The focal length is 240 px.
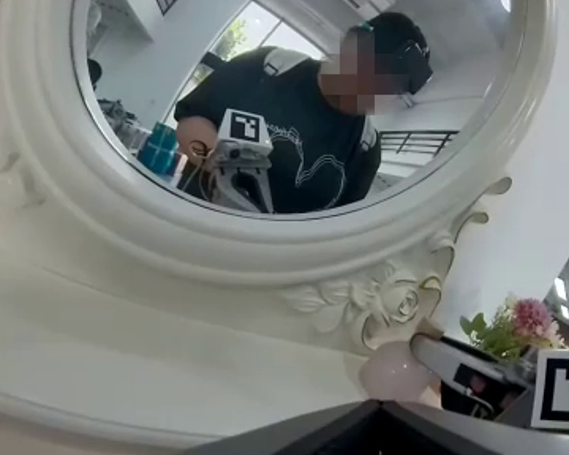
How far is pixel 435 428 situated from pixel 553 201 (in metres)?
0.620

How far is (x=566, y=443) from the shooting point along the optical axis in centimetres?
1.7

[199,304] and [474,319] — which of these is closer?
[199,304]

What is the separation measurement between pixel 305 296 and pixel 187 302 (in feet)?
0.365

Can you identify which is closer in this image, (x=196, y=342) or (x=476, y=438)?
(x=476, y=438)

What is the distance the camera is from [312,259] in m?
0.213

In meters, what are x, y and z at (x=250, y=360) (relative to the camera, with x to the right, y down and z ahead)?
(-0.041, 0.128, 0.221)

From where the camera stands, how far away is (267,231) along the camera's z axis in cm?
20.6

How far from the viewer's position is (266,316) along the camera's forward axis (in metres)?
0.236

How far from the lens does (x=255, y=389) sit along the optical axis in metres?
0.195

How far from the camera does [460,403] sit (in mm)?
139

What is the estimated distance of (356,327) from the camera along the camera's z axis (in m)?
0.258

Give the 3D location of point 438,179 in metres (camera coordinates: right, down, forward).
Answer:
(0.160, -0.061, 0.226)

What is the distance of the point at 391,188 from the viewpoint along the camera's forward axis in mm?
239

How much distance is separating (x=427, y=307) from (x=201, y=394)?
29.2 cm

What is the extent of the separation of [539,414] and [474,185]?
0.250m

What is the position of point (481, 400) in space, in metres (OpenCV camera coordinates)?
(0.164, 0.149, 0.123)

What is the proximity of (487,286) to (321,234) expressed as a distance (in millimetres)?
392

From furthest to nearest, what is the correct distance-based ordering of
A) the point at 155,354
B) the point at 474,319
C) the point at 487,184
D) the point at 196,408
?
the point at 474,319 → the point at 487,184 → the point at 155,354 → the point at 196,408

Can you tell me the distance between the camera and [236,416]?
16.3 cm

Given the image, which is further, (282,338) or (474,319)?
(474,319)

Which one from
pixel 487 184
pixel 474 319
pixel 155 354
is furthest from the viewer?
pixel 474 319

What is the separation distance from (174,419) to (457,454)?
18.0cm
